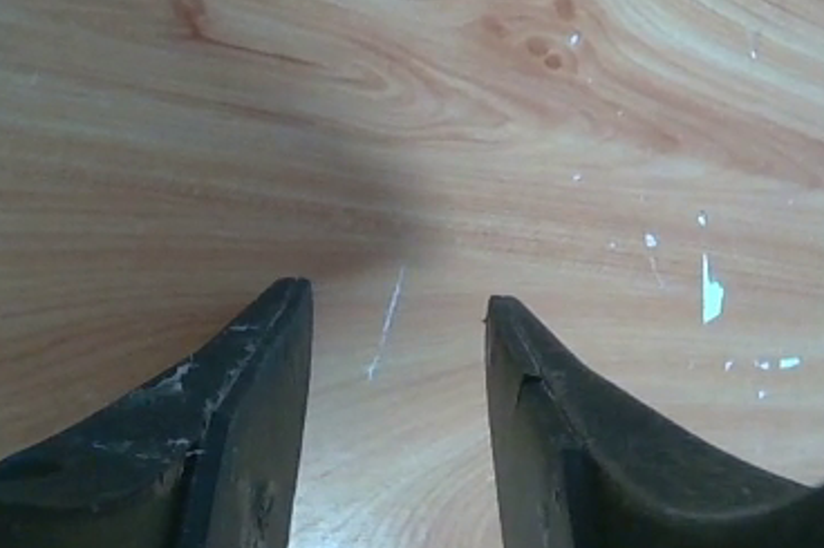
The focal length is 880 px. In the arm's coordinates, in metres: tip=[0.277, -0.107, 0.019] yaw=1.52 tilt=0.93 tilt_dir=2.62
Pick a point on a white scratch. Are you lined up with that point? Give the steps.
White scratch: at (386, 332)
Going straight down, the gripper lands at: (360, 297)
Offset right in the image ≈ 0.005 m
Offset up in the image ≈ -0.007 m
Image right, in the arm's axes = (cos(yaw), sin(yaw)) = (cos(1.52), sin(1.52)) = (0.051, 0.999)
Image up, in the arm's axes = (-sin(yaw), cos(yaw)) = (-0.999, 0.051)
Move = offset right × image right + offset up × image up = 0.005 × (0.051, 0.999) + (-0.007) × (-0.999, 0.051) = (0.007, 0.005) m
New position = tip + move = (0.277, -0.107) + (0.007, 0.005) = (0.284, -0.102) m
Distance to move = √(0.007² + 0.005²) = 0.009 m
Lined up (within 0.02 m)? 0.009 < 0.02, so yes
